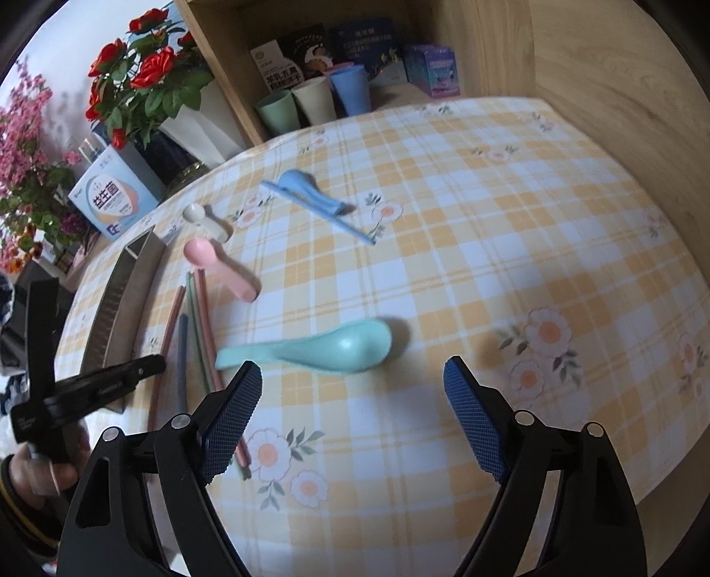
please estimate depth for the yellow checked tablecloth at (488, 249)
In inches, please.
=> 7.9
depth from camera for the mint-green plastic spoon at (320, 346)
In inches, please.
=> 7.2
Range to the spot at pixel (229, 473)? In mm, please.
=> 159
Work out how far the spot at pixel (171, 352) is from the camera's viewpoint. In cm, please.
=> 23.9
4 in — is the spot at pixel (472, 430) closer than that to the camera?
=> Yes
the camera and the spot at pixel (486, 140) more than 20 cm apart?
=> Yes
